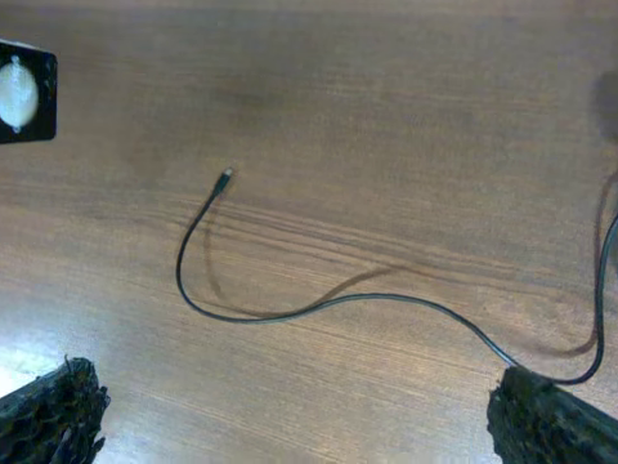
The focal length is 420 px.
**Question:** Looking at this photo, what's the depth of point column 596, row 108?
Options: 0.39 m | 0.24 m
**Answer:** 0.39 m

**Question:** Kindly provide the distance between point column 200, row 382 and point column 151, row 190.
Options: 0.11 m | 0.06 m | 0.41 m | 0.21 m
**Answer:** 0.21 m

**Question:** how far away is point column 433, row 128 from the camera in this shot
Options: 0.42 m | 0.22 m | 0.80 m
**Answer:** 0.42 m

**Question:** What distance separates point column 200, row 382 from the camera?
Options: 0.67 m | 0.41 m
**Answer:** 0.41 m

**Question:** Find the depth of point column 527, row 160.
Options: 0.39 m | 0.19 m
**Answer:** 0.39 m

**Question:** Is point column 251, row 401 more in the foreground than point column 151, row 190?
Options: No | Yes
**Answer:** Yes

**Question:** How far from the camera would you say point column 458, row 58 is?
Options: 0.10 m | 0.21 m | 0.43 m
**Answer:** 0.43 m

